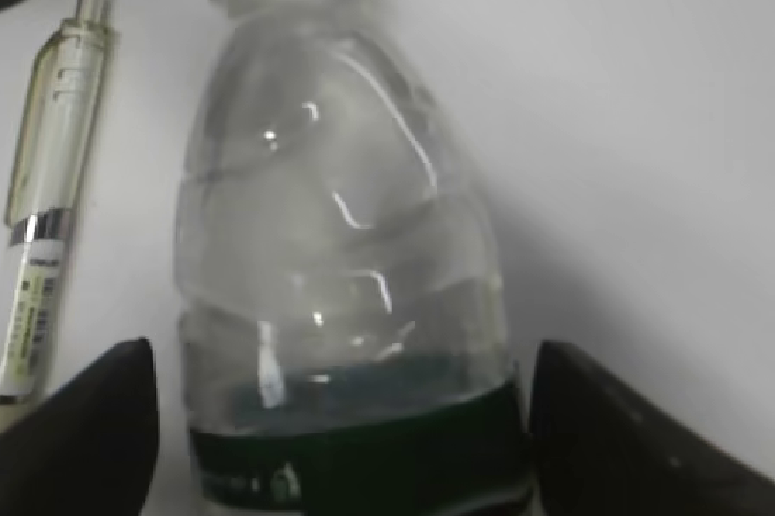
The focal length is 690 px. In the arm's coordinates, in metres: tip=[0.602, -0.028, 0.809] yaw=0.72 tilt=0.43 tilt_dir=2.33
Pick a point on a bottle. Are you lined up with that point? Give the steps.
Bottle: at (350, 388)
Spot straight below the gripper: (341, 410)
Error right in the picture: about 0.001 m
Error up in the picture: about 0.007 m
Picture right, in the arm's axes = (cos(yaw), sin(yaw)) = (cos(0.72), sin(0.72)) = (0.752, 0.659)
Picture up, in the arm's axes = (-sin(yaw), cos(yaw)) = (-0.659, 0.752)
Move = error right * picture right + error up * picture up = 0.001 * (0.752, 0.659) + 0.007 * (-0.659, 0.752) = (-0.004, 0.006) m
New position = tip + move = (0.602, -0.028) + (-0.004, 0.006) = (0.598, -0.022) m
Length of the move = sqrt((-0.004)^2 + 0.006^2) = 0.007 m
Lined up (within 0.02 m)? 0.007 < 0.02, so yes
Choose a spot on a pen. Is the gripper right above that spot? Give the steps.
Pen: at (69, 65)
Spot straight below the gripper: (341, 410)
Error right in the picture: about -0.060 m
Error up in the picture: about 0.068 m
Picture right, in the arm's axes = (cos(yaw), sin(yaw)) = (cos(0.72), sin(0.72)) = (0.752, 0.659)
Picture up, in the arm's axes = (-sin(yaw), cos(yaw)) = (-0.659, 0.752)
Move = error right * picture right + error up * picture up = -0.060 * (0.752, 0.659) + 0.068 * (-0.659, 0.752) = (-0.090, 0.012) m
New position = tip + move = (0.602, -0.028) + (-0.090, 0.012) = (0.512, -0.016) m
Length of the move = sqrt((-0.090)^2 + 0.012^2) = 0.091 m
Lined up (within 0.02 m)? 0.091 >= 0.02, so no
